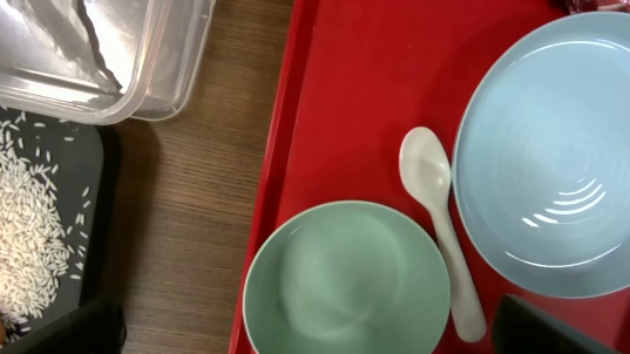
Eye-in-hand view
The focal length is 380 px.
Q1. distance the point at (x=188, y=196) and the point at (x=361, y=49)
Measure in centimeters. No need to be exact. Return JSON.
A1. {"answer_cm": 15}

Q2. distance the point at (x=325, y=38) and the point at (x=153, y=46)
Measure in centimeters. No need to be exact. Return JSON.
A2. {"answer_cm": 13}

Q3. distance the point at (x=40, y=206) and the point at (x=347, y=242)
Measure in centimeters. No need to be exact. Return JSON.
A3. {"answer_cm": 20}

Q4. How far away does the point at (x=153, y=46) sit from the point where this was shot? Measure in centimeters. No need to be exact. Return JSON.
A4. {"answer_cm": 14}

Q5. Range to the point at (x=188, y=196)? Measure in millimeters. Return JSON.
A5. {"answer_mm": 250}

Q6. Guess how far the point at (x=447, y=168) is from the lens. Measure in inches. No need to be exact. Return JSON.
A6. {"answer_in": 10}

